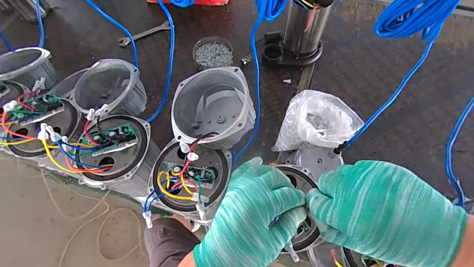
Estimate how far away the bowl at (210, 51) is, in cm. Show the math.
Endpoints: (192, 53), (232, 53)
Physical span: about 14.3 cm
Span in the image = 232 - 192 = 40 px
Focal length: about 230 px
Distance from the camera = focal length * physical span / span in the image = 230 * 14.3 / 40 = 82.2 cm
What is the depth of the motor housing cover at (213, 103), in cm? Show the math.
Endpoints: (171, 110), (255, 110)
Physical span: about 14.8 cm
Span in the image = 255 - 171 = 84 px
Distance from the camera = focal length * physical span / span in the image = 230 * 14.8 / 84 = 40.5 cm
